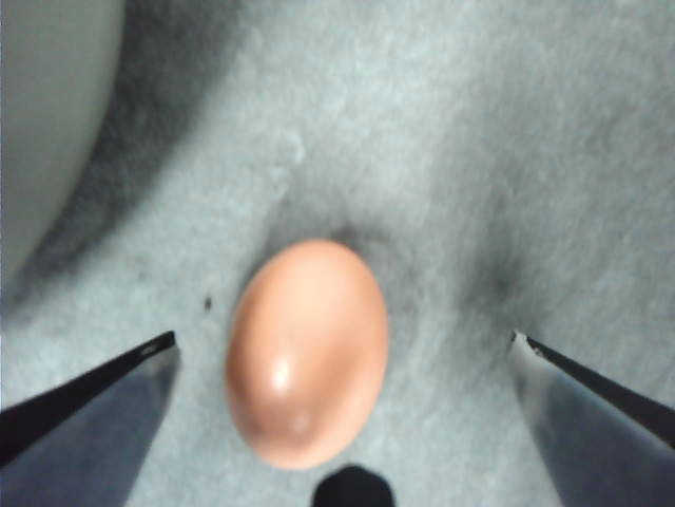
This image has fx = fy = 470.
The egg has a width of 4 cm.
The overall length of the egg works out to 6 cm.
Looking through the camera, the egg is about 12 cm away.
